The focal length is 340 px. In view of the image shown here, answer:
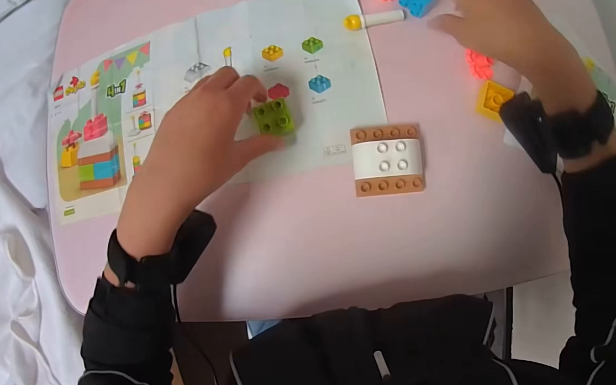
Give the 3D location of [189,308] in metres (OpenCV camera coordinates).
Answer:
(-0.130, 0.124, 0.338)

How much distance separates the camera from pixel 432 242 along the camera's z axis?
0.311 meters

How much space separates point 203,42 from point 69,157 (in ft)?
0.728

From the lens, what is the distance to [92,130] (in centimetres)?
34.6

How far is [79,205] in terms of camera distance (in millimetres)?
348

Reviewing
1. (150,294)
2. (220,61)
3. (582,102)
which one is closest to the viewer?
(582,102)

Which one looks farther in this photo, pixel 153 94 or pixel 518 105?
pixel 153 94

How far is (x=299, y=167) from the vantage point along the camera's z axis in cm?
32.5

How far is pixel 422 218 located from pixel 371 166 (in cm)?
7.5

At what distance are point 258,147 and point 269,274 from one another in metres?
0.125

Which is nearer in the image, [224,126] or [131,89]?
[224,126]

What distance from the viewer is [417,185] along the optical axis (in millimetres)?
300

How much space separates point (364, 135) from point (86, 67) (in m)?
0.358

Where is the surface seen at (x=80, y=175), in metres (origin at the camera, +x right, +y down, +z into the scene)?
(-0.279, -0.023, 0.348)

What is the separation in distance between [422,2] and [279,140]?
0.199 metres

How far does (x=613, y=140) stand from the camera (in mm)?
164

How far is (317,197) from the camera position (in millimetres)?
322

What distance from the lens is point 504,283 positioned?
0.304 m

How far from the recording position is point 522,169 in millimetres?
308

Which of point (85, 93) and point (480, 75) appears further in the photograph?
point (85, 93)

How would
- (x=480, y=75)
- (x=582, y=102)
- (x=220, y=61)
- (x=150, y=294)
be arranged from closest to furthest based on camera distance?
(x=582, y=102) < (x=150, y=294) < (x=480, y=75) < (x=220, y=61)

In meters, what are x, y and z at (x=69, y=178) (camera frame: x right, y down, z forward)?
(-0.303, -0.021, 0.353)

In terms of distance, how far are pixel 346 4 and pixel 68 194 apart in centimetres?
39.8
